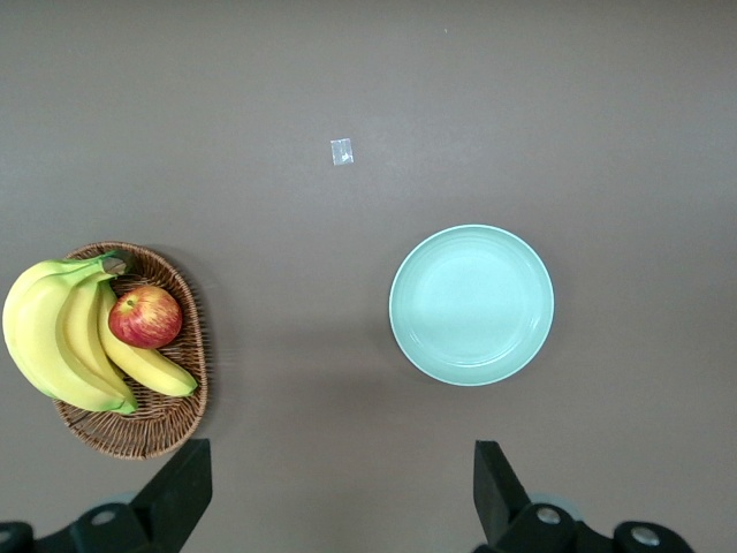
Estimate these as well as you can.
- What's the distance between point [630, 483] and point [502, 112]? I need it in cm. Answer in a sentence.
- I get 50.3 centimeters.
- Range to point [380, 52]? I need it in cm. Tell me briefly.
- Roughly 52.8 centimeters.
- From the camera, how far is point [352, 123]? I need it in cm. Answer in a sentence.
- I'd say 54.0 centimeters.
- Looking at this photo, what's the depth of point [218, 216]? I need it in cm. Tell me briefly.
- 55.9 centimeters from the camera.
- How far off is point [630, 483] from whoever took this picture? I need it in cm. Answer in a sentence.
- It's about 57.9 centimeters away.
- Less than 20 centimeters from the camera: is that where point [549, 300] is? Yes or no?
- No
